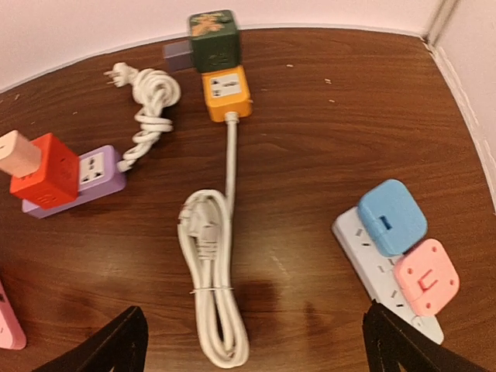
Q: Relative to the hand, does the pink plug located at [426, 274] fall on the left or right?
A: To line up with the pink plug located at [426, 274], the gripper must shift right.
Q: Let me know the depth of the pink plug located at [426, 274]. (Unit: cm)
A: The pink plug located at [426, 274] sits 19.4 cm from the camera.
Q: In the direction the gripper is pointing, how far off is the white power strip? (Unit: cm)
A: The white power strip lies ahead of the gripper tips, along the gripper axis, by 10.6 cm.
Q: Left or right: where is the white power strip relative to the jaws?
A: Relative to my fingers, the white power strip is on my right.
